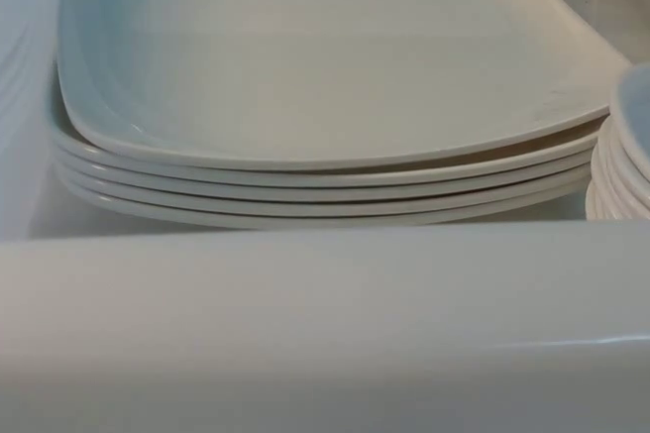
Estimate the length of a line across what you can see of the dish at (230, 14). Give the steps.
Real size ≈ 24.3 cm
Edges: (59, 49), (595, 32)
Size in pixels = √((595 - 59)² + (49 - 32)²) = 536 px
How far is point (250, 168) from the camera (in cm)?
31.4
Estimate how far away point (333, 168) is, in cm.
32.3
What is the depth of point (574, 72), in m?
0.413
